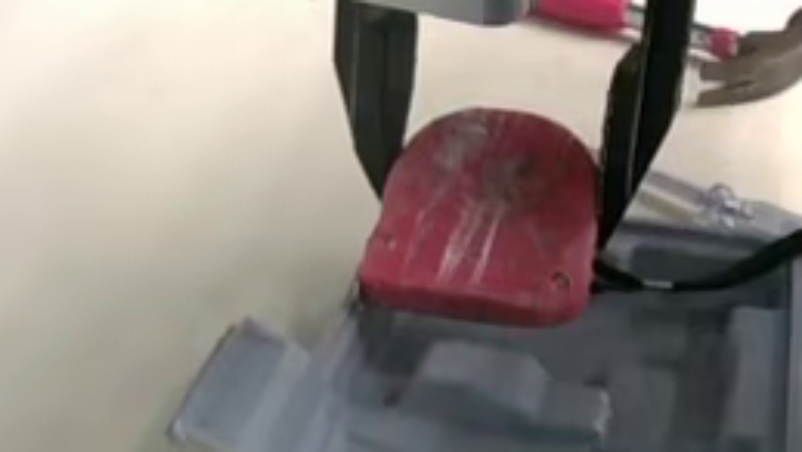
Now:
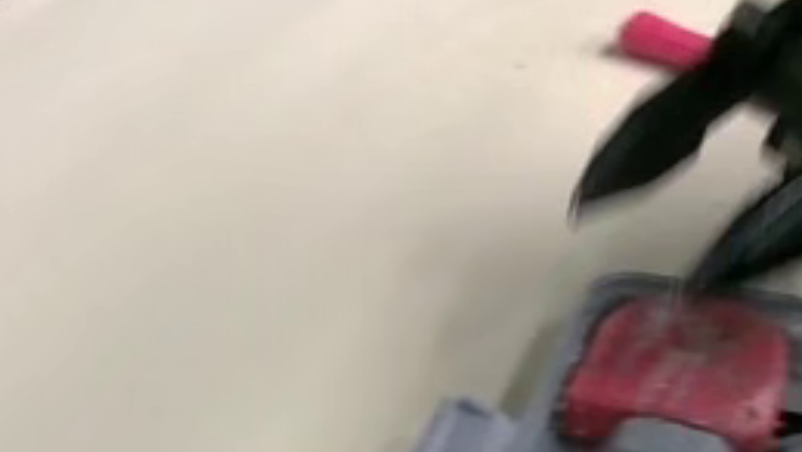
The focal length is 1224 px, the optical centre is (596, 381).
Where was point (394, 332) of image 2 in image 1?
[176, 271]
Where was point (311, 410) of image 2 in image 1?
[79, 356]
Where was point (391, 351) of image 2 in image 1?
[172, 290]
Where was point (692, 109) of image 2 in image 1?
moved
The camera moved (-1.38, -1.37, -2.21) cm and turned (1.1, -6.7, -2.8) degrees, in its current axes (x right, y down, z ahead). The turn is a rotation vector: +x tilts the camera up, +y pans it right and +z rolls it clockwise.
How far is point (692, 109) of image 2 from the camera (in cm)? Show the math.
In image 1: it moved, so can't triangulate
Estimated depth ≈ 35.0 cm
